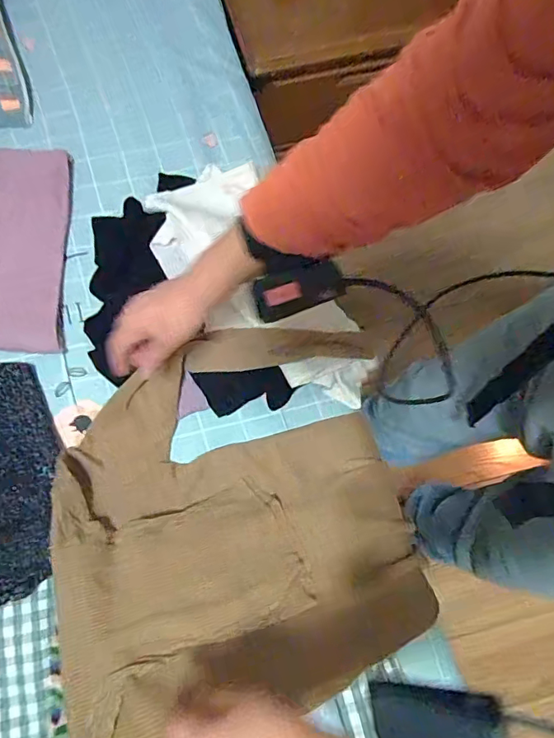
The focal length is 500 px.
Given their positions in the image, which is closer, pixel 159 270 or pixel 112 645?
pixel 112 645

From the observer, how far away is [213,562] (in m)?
0.52

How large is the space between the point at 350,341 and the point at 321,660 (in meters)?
0.34

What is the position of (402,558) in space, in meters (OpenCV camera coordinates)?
(0.141, 0.223, 0.591)

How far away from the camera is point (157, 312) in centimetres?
43.1

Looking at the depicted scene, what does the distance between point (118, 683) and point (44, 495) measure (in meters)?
0.21

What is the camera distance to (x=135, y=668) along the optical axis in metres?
0.44

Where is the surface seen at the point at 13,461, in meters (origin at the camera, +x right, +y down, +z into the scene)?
(-0.300, 0.106, 0.525)

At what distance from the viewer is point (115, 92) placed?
0.78 m

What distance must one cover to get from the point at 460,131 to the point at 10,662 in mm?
599

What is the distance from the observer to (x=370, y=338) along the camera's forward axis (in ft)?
2.00

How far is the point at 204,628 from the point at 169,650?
1.50 inches

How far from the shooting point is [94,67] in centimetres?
80.2

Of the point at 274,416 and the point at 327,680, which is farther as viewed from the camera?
the point at 274,416

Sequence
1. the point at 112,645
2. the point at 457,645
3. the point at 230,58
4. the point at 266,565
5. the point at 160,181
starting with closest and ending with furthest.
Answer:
1. the point at 112,645
2. the point at 266,565
3. the point at 160,181
4. the point at 230,58
5. the point at 457,645

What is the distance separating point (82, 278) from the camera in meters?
0.66

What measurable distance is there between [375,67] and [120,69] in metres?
0.49

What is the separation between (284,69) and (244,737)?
0.97m

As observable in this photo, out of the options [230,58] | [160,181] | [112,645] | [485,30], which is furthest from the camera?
[230,58]

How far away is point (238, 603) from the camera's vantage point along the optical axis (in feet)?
1.60

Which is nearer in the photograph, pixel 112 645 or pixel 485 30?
pixel 485 30

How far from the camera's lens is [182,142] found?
753mm

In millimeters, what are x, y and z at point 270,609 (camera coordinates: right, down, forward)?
(-9, 240, 485)
